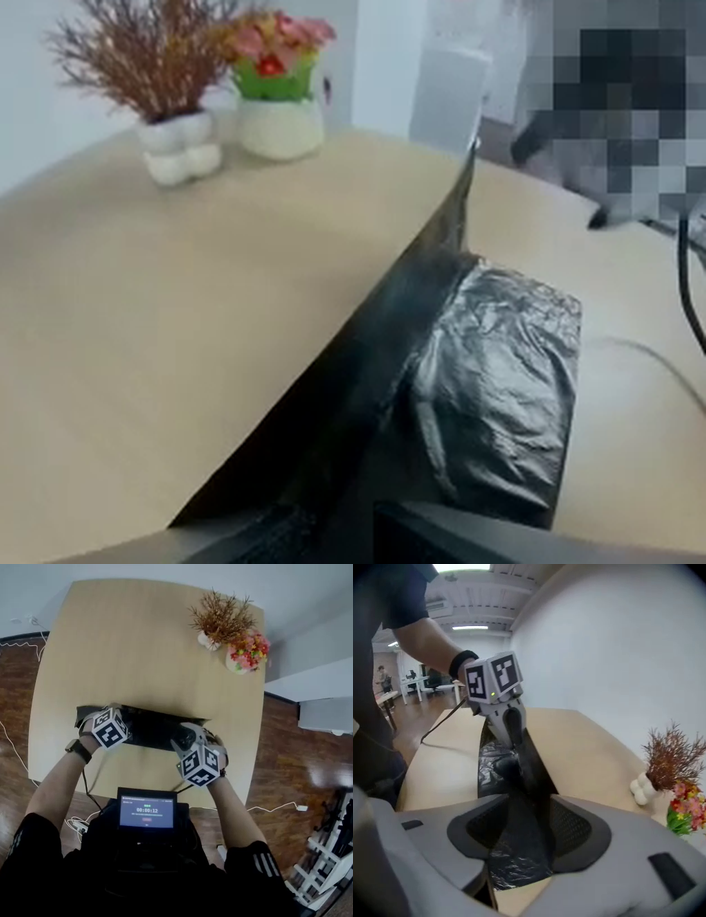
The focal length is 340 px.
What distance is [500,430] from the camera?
19.1 cm

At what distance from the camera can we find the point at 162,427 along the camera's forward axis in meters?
0.179

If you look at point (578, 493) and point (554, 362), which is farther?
point (554, 362)

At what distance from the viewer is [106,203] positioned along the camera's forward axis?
1.199 ft

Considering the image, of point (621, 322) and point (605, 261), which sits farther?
point (605, 261)

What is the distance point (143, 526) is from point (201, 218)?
11.54 inches

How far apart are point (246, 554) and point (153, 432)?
14.6 centimetres

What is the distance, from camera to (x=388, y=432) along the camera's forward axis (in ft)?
0.604

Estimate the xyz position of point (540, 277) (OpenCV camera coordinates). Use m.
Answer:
(0.183, -0.008, 0.314)

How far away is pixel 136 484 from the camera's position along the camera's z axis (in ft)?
0.495

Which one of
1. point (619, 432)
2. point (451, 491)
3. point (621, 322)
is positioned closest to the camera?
point (451, 491)

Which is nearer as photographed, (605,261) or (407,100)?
(605,261)

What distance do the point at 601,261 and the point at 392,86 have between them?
0.956 metres

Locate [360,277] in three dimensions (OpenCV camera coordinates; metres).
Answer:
(0.007, -0.004, 0.292)

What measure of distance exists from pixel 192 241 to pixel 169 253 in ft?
0.082

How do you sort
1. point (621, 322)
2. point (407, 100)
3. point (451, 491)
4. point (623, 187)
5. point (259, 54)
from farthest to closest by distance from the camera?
point (407, 100) > point (259, 54) > point (621, 322) > point (451, 491) > point (623, 187)

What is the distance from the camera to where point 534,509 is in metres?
0.155

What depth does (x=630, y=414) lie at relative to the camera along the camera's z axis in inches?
8.27

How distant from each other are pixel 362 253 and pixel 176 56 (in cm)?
28.5

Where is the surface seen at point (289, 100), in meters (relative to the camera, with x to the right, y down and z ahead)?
(-0.077, -0.230, 0.406)

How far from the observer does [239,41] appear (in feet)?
1.038

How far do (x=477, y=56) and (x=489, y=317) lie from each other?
55.68 inches

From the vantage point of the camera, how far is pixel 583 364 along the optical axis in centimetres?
24.1
